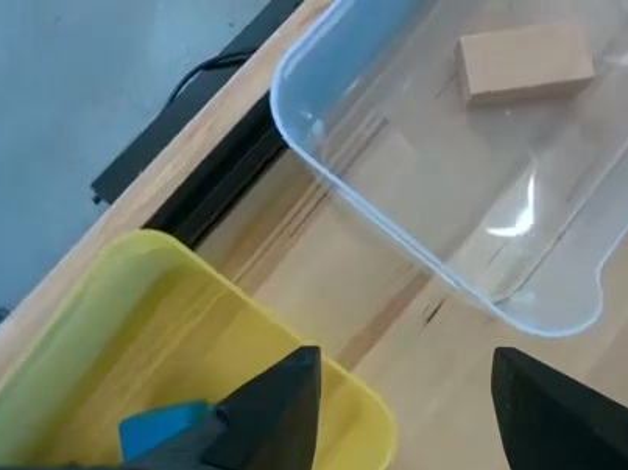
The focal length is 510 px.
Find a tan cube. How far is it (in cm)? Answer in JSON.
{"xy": [527, 63], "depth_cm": 23.4}
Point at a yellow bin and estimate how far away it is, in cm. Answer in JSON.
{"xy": [156, 340], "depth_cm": 23.9}
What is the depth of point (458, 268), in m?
0.246
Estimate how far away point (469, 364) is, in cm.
24.4
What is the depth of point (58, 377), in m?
0.208
